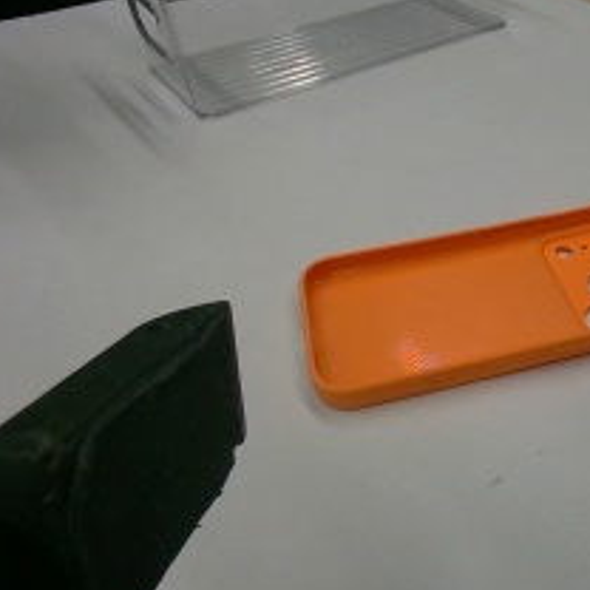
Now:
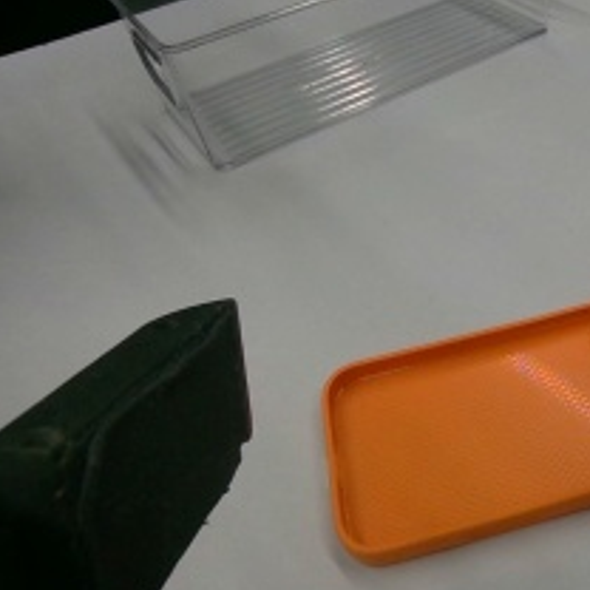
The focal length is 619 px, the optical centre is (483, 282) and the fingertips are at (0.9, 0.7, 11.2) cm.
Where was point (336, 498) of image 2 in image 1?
[312, 359]
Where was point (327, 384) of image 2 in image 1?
[304, 273]
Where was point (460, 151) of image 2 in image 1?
[426, 111]
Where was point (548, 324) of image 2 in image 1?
[500, 234]
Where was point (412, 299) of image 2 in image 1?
[381, 217]
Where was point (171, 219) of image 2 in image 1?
[158, 157]
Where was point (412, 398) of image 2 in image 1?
[380, 287]
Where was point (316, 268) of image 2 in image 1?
[293, 194]
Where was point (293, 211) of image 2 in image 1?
[272, 152]
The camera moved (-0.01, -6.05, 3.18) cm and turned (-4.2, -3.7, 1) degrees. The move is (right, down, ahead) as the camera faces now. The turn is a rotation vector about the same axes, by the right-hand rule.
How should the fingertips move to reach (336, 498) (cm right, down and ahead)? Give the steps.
In image 1: (312, 359)
Lens distortion: small
Corrected for the turn = (312, 359) rotated by (4.2, 3.7, -1) degrees = (356, 315)
Parallax in y = 315 − 498 = -183 px
Pixels from centre = 315 − 282 = 33 px
Depth = (focal length × move down − pixels from centre × move ahead) / parallax = (619 × (-6.05) − 33 × 3.18) / (-183) = (-3744.95 − 104.94) / (-183) = -3849.89 / (-183) = 21.0 cm
Right of the camera = (x − centre x) × depth / focal length = (336 − 483) × 21.0 / 619 = -5.0 cm
Down from the camera = (y − centre y) × depth / focal length = (498 − 282) × 21.0 / 619 = 7.3 cm
Offset = (right, down, depth) − fingertips = (-5.0, 7.3, 21.0) − (0.9, 0.7, 11.2) = (-5.9, 6.6, 9.8) cm
Between the fingers? no
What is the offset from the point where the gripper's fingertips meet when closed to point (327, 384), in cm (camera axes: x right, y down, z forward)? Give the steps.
In image 1: (304, 273)
Lens distortion: small
Corrected for the turn = (304, 273) rotated by (4.2, 3.7, -1) degrees = (346, 231)
Parallax in y = 231 − 384 = -153 px
Pixels from centre = 231 − 282 = -51 px
Depth = (focal length × move down − pixels from centre × move ahead) / parallax = (619 × (-6.05) − (-51) × 3.18) / (-153) = (-3744.95 − (-162.18)) / (-153) = -3582.77 / (-153) = 23.4 cm
Right of the camera = (x − centre x) × depth / focal length = (327 − 483) × 23.4 / 619 = -5.9 cm
Down from the camera = (y − centre y) × depth / focal length = (384 − 282) × 23.4 / 619 = 3.9 cm
Offset = (right, down, depth) − fingertips = (-5.9, 3.9, 23.4) − (0.9, 0.7, 11.2) = (-6.8, 3.2, 12.2) cm
Between the fingers? no
